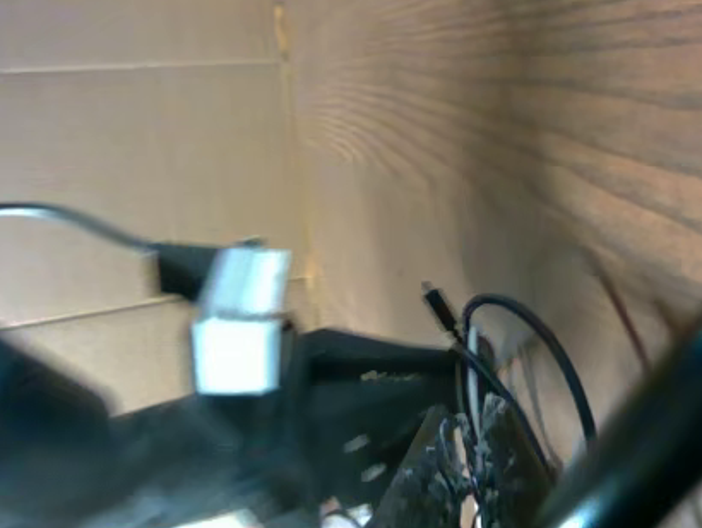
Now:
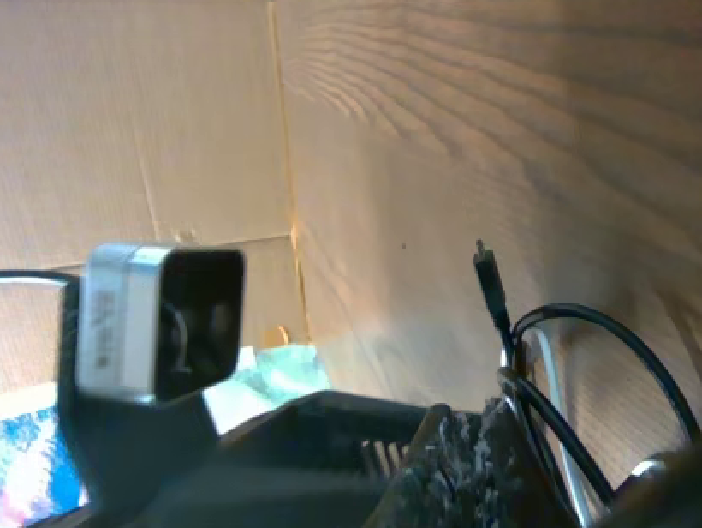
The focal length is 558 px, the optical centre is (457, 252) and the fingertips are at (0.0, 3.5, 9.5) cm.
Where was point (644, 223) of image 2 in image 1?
[563, 228]
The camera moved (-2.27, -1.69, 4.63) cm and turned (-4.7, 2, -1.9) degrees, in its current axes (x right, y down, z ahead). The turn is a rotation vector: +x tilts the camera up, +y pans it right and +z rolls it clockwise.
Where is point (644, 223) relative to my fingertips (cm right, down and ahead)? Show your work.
Same point in image 1: (563, 228)
Lens distortion: small
Without the rotation = (563, 228) rotated by (4.7, -2, 1.9) degrees = (545, 185)
Parallax in x = 545 - 644 = -99 px
Pixels from centre = 545 - 457 = 88 px
Depth = (focal length * move right - pixels from centre * move ahead) / parallax = (558 * (-2.27) - 88 * 4.63) / (-99) = (-1266.66 - 407.44) / (-99) = -1674.1 / (-99) = 16.9 cm
Right of the camera = (x - centre x) * depth / focal length = (644 - 457) * 16.9 / 558 = 5.7 cm
Down from the camera = (y - centre y) * depth / focal length = (223 - 252) * 16.9 / 558 = -0.9 cm
From the fingertips = (right, down, depth) - fingertips = (5.7, -0.9, 16.9) - (0.0, 3.5, 9.5) = (5.7, -4.4, 7.4) cm
Would closing now pinch that exact spot? no
